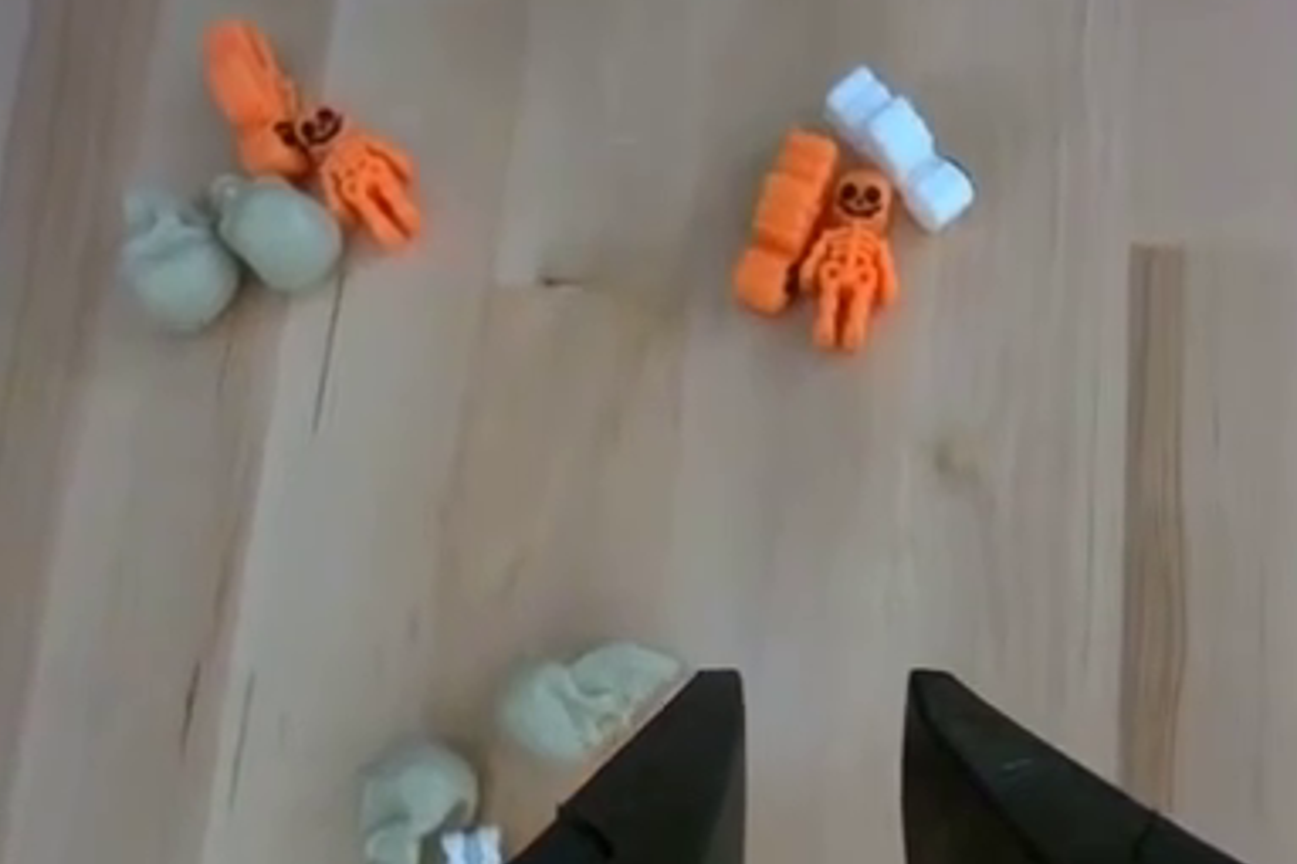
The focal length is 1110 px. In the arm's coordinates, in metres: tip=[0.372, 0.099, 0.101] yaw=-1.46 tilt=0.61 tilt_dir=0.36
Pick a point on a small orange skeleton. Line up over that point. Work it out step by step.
Small orange skeleton: at (296, 144)
Spot straight below the gripper: (887, 771)
Error right in the picture ≈ -0.121 m
Error up in the picture ≈ 0.130 m
Picture right, in the arm's axes = (cos(yaw), sin(yaw)) = (cos(-1.46), sin(-1.46)) = (0.111, -0.994)
Picture up, in the arm's axes = (-sin(yaw), cos(yaw)) = (0.994, 0.111)
Move = error right × picture right + error up × picture up = -0.121 × (0.111, -0.994) + 0.130 × (0.994, 0.111) = (0.116, 0.135) m
New position = tip + move = (0.372, 0.099) + (0.116, 0.135) = (0.488, 0.234) m
Length of the move = √(0.116² + 0.135²) = 0.178 m
Already lined up (within 0.02 m)? 0.178 ≥ 0.02, so no
